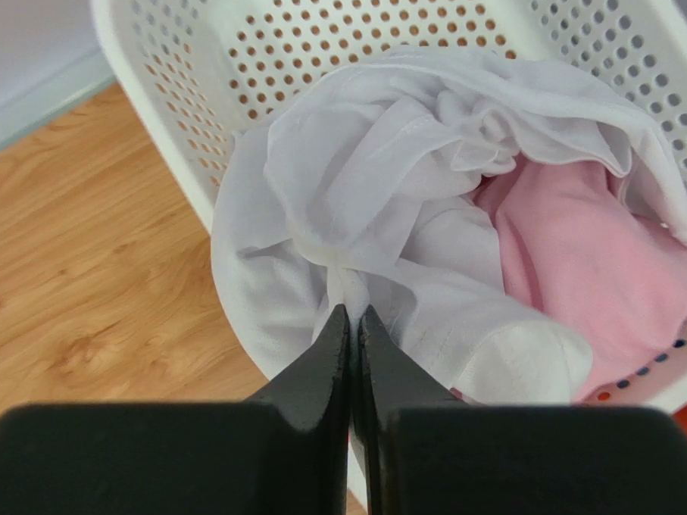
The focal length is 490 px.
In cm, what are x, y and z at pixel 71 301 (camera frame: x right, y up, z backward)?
(-18.6, -3.0, -34.0)

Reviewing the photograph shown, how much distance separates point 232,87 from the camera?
0.323 metres

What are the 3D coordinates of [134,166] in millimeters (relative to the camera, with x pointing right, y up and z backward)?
(-142, 62, -336)

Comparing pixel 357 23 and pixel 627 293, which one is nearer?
pixel 627 293

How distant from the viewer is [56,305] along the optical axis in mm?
341

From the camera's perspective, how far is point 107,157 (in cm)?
33.7

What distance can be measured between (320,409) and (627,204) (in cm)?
23.1

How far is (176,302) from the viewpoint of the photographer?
33.4cm

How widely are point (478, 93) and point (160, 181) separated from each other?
226 millimetres

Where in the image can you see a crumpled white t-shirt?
[382, 196]

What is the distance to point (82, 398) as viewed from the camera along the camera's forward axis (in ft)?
1.116

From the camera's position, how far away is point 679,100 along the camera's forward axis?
0.778 ft

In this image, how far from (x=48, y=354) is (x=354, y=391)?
13.13 inches

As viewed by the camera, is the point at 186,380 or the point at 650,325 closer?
the point at 650,325

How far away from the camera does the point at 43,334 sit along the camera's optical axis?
0.342m

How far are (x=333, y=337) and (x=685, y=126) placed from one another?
0.232 m

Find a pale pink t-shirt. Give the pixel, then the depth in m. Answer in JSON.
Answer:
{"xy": [586, 254], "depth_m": 0.225}

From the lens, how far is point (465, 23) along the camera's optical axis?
0.307 meters

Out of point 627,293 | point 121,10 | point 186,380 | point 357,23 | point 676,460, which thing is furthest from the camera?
point 186,380
